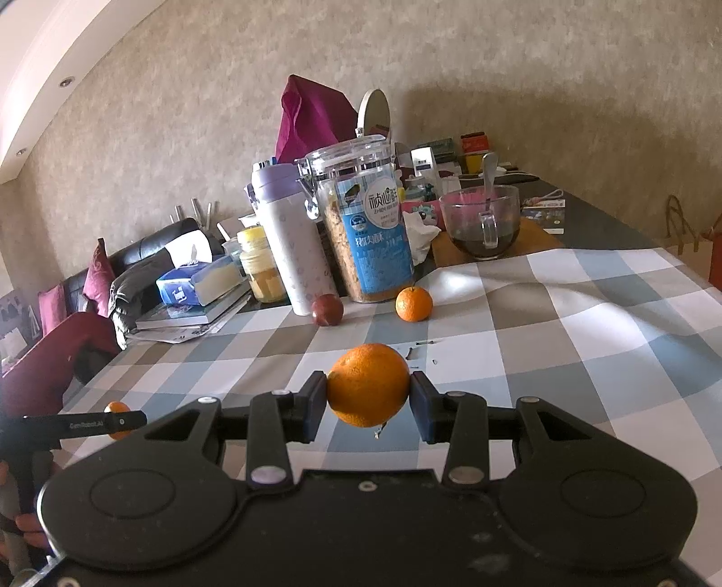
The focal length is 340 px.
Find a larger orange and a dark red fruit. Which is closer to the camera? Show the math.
Larger orange: pixel (368, 391), depth ≈ 12.9 cm
Dark red fruit: pixel (327, 309), depth ≈ 36.9 cm
Compare the depths: 12.9 < 36.9
Closer to the camera: larger orange
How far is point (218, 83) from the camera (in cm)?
133.8
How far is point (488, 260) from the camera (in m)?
0.39
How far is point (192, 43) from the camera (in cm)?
123.4
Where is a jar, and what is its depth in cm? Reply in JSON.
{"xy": [361, 221], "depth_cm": 35.8}
